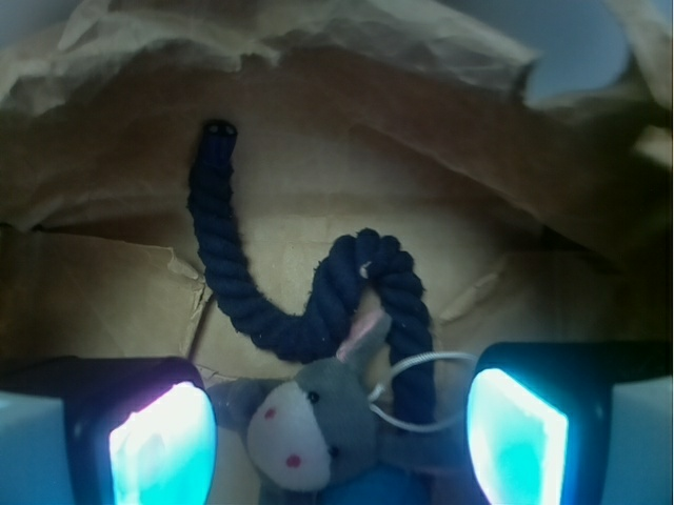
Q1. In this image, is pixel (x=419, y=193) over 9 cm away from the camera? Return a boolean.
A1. True

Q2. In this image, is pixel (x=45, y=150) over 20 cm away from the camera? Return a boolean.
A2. False

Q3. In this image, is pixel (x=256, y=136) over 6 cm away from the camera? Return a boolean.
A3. True

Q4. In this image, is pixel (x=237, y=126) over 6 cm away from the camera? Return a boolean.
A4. True

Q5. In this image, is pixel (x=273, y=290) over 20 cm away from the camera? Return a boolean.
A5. False

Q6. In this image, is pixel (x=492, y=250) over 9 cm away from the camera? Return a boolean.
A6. True

